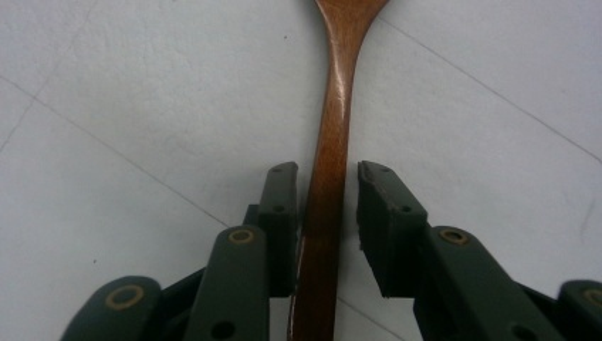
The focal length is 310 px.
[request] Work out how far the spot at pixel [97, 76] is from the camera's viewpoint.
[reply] Maybe 11 cm.
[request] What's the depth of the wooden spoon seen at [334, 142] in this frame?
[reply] I'd say 10 cm.
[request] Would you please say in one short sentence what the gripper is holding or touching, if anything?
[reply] Its open jaws are on either side of a utensil's brown handle, but they don't seem to be gripping it.
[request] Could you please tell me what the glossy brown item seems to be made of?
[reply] Polished wood
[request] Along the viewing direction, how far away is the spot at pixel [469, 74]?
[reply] Its depth is about 11 cm.
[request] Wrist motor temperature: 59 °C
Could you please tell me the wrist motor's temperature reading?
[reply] 59 °C
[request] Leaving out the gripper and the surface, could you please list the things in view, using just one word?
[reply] Utensil
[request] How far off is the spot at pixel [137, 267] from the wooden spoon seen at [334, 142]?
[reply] ~9 cm
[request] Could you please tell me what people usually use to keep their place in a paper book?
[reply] A bookmark
